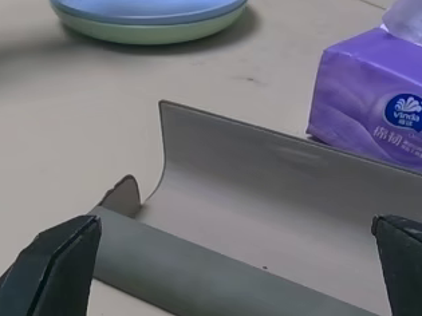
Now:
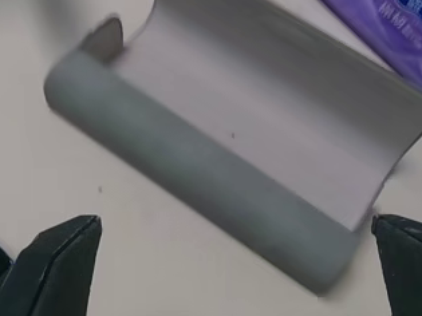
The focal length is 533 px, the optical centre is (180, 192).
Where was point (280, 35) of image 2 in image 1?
[290, 164]
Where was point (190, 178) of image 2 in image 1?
[233, 308]
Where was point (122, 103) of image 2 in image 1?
[151, 246]
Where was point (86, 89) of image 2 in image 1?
[113, 238]
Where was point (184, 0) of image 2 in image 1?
[192, 153]
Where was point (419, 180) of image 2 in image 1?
out of view
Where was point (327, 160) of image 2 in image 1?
[367, 274]
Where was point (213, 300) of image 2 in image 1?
out of view
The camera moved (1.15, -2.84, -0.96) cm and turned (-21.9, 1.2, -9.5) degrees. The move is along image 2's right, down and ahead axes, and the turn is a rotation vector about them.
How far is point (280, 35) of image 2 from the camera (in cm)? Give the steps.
Same point in image 1: (290, 164)
Lens distortion: small
Without the rotation = (290, 164) rotated by (21.9, -1.2, 9.5) degrees = (309, -33)
Parallax in y = -33 - 35 = -68 px
Pixels from centre = -33 - 192 = -225 px
Depth = (focal length * move down - pixels from centre * move ahead) / parallax = (533 * (-2.84) - (-225) * (-0.96)) / (-68) = (-1513.72 - 216) / (-68) = -1729.72 / (-68) = 25.4 cm
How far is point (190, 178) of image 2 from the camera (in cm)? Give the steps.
Same point in image 1: (233, 308)
Lens distortion: small
Without the rotation = (233, 308) rotated by (21.9, -1.2, 9.5) degrees = (218, 109)
Parallax in y = 109 - 178 = -69 px
Pixels from centre = 109 - 192 = -83 px
Depth = (focal length * move down - pixels from centre * move ahead) / parallax = (533 * (-2.84) - (-83) * (-0.96)) / (-69) = (-1513.72 - 79.68) / (-69) = -1593.4 / (-69) = 23.1 cm
